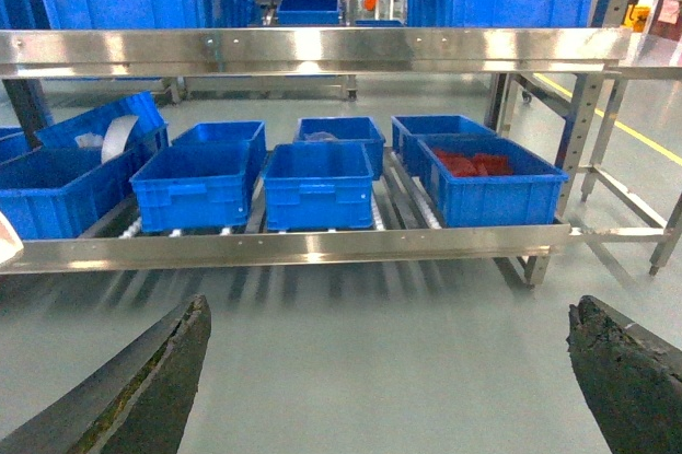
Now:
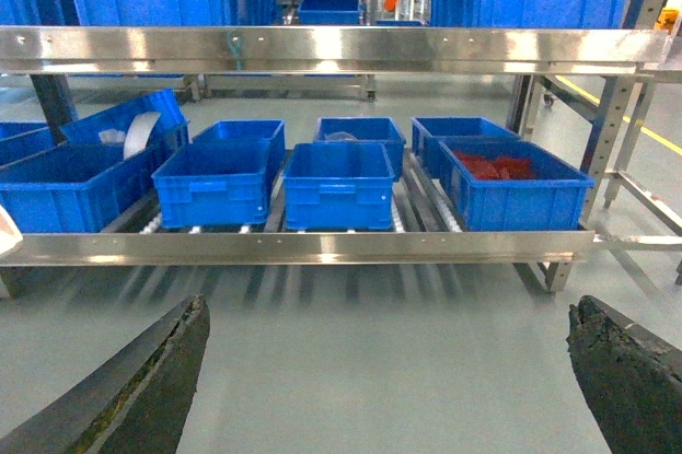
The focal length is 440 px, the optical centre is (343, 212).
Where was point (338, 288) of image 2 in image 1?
[322, 287]
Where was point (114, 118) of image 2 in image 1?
[91, 122]
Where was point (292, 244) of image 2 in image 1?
[274, 245]
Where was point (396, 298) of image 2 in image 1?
[380, 295]
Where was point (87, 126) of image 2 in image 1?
[62, 130]
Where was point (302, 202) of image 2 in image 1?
[283, 203]
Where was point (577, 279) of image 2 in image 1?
[555, 272]
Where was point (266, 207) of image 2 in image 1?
[247, 208]
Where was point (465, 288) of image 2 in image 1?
[447, 284]
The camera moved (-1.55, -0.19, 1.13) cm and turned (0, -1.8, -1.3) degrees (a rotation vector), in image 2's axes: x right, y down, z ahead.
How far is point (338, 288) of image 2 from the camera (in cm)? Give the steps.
Same point in image 1: (322, 287)
Lens distortion: small
Corrected for the turn = (322, 287) rotated by (0, 1.8, 1.3) degrees = (334, 287)
Shift in x = 334 - 338 = -4 px, too small to triangulate
Depth by eye ≈ 159.6 cm
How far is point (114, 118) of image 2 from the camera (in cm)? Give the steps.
Same point in image 1: (91, 122)
Lens distortion: small
Corrected for the turn = (91, 122) rotated by (0, 1.8, 1.3) degrees = (111, 118)
Shift in x = 111 - 114 = -3 px, too small to triangulate
Depth by eye ≈ 165.3 cm
